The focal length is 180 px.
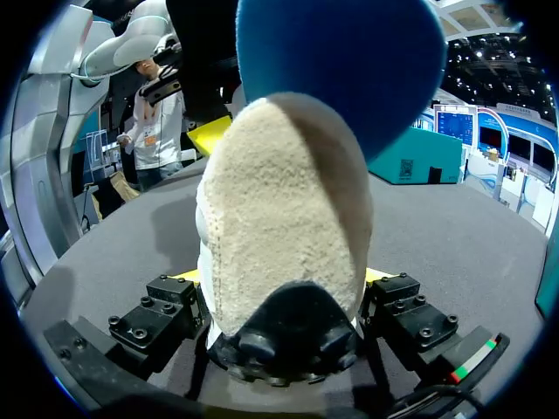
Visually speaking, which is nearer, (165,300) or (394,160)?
(165,300)

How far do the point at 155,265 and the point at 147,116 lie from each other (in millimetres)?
1319

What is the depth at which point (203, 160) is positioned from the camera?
784 millimetres

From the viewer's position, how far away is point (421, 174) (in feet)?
1.199

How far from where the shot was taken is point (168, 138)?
3.639ft

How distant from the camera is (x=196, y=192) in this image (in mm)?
362

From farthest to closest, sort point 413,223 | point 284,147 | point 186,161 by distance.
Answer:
point 186,161 → point 413,223 → point 284,147

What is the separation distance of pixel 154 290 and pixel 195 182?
41.2cm

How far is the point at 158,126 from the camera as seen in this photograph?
102.5 centimetres

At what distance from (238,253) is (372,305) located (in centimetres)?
6.8

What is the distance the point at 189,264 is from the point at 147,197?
0.959 feet

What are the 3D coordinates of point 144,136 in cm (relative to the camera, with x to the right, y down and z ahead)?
(-98.5, -45.7, 98.7)

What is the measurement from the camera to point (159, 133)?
1050 millimetres

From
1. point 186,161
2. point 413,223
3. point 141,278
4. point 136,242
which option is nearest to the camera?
point 141,278

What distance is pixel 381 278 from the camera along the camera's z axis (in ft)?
0.250

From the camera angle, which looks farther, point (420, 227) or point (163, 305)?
point (420, 227)

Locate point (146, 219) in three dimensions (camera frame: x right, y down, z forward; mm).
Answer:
(-227, 31, 245)

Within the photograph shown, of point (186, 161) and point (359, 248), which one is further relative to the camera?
point (186, 161)

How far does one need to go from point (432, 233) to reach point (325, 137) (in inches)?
9.40

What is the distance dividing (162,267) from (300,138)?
183mm

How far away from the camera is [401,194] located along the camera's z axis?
0.318 metres

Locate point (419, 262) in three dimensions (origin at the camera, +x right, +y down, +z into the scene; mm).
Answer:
(137, 62, 142)

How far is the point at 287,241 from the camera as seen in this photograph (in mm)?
48
